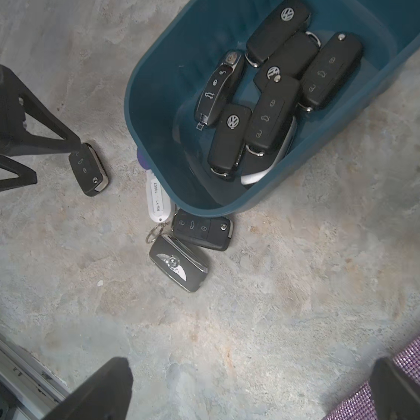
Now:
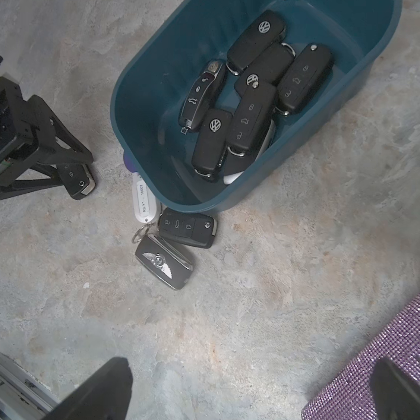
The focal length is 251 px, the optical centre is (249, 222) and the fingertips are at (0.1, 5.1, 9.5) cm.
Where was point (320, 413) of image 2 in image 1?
out of view
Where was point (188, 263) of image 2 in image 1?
[203, 266]
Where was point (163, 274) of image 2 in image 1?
[177, 276]
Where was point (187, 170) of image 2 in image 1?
[203, 169]
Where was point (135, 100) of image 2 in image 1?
[149, 93]
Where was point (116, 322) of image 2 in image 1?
[130, 322]
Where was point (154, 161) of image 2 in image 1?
[168, 159]
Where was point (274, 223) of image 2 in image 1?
[293, 226]
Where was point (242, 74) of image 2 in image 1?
[262, 67]
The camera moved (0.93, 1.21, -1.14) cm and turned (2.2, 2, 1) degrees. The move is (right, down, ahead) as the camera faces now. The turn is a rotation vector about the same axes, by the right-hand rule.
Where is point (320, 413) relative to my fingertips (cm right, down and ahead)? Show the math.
Same point in image 1: out of view, so can't triangulate
Depth: about 20.3 cm
Right of the camera: about 5.8 cm
Down from the camera: about 14.4 cm
Offset = (right, down, depth) - fingertips = (5.8, 14.4, 20.3) - (0.1, 5.1, 9.5) = (5.7, 9.3, 10.8) cm
Would closing now pinch that exact spot? no
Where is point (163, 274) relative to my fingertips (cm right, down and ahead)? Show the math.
Same point in image 1: (177, 276)
Lens distortion: small
Corrected for the turn = (177, 276) rotated by (-2.2, -2, -1) degrees = (168, 288)
Shift in y = 288 - 274 = 14 px
Pixels from centre = 288 - 222 = 66 px
Depth = (focal length * move down - pixels from centre * move ahead) / shift = (251 * 1.21 - 66 * (-1.14)) / 14 = (303.71 - (-75.24)) / 14 = 378.95 / 14 = 27.1 cm
Right of the camera: about -9.3 cm
Down from the camera: about 5.2 cm
Offset = (right, down, depth) - fingertips = (-9.3, 5.2, 27.1) - (0.1, 5.1, 9.5) = (-9.4, 0.1, 17.6) cm
Would closing now pinch that exact spot? no
